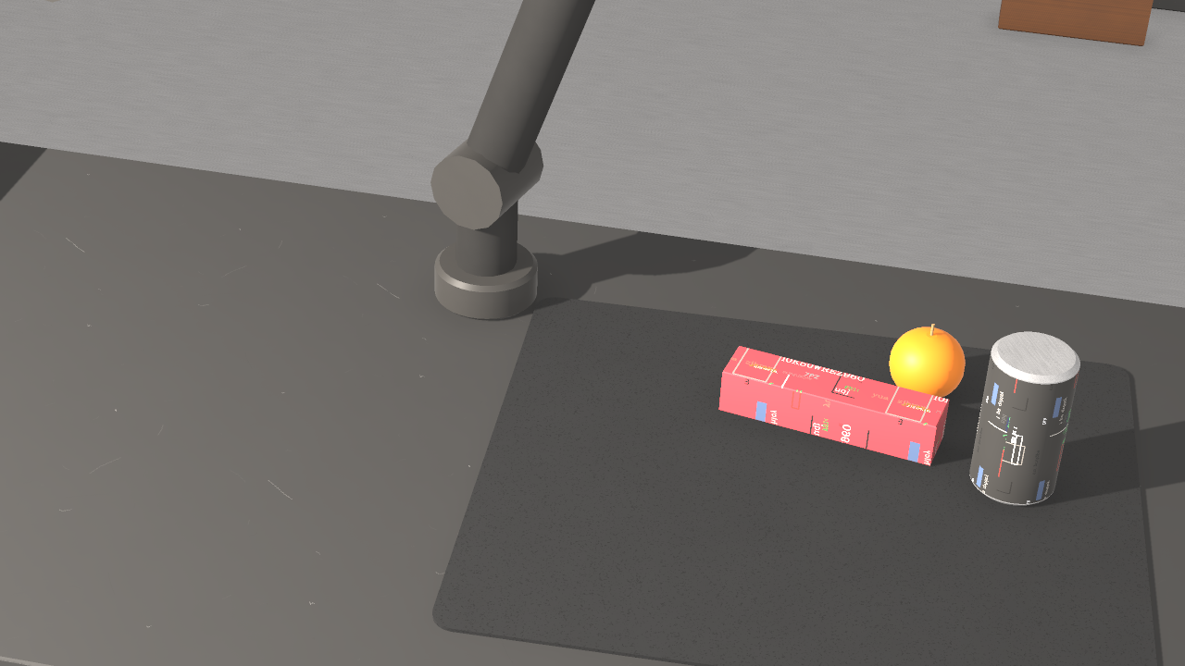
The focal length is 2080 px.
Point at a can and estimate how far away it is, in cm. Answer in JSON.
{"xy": [1024, 417], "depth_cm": 154.4}
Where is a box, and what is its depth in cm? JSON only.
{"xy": [834, 405], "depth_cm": 163.6}
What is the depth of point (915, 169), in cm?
369.5
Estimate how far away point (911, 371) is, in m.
1.675
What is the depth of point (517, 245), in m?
1.789
